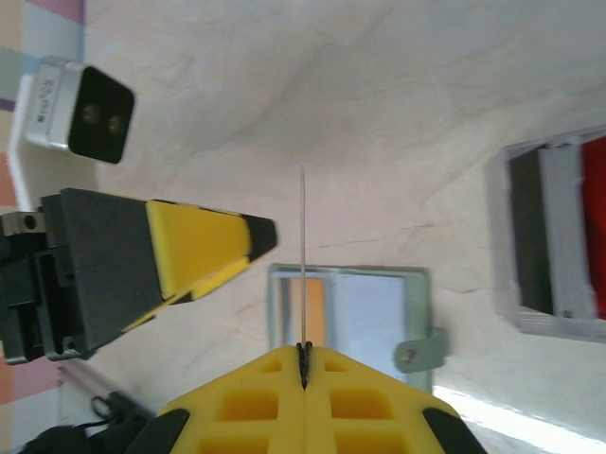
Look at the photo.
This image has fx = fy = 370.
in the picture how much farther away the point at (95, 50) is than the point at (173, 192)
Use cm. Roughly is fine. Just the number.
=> 15
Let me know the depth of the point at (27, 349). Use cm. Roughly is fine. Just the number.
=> 14
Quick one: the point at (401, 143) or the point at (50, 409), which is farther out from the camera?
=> point at (50, 409)
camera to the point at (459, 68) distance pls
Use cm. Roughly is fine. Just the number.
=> 26
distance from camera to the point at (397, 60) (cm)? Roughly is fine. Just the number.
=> 29
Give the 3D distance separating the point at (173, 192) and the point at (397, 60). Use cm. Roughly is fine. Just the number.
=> 31
